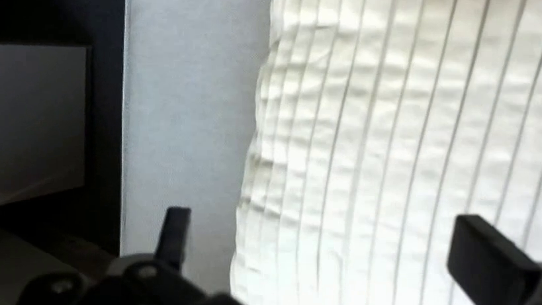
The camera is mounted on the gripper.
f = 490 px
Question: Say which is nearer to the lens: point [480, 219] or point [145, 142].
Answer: point [480, 219]

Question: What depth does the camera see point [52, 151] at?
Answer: 43.4 inches

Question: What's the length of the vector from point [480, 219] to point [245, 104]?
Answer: 10.1 inches

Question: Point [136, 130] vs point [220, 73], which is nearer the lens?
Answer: point [220, 73]

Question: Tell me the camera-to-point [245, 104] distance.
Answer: 15.4 inches

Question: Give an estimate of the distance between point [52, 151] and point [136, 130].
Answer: 29.4 inches

